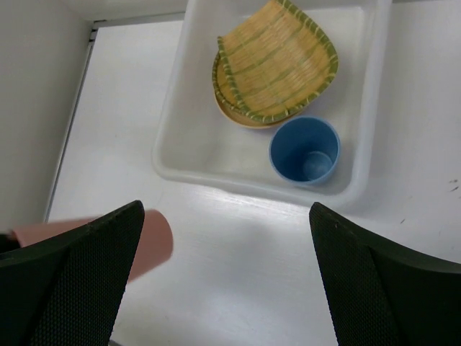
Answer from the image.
What's the spacing between the jaw tips and the orange-yellow plate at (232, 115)? No need to be exact.

It's 37 centimeters.

After going 20 centimeters forward, am I still short of the blue cup? (yes/no)

yes

What is the Euclidean distance from the gripper fingertips to the squarish yellow woven tray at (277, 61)? No need to be exact.

40 centimeters, roughly.

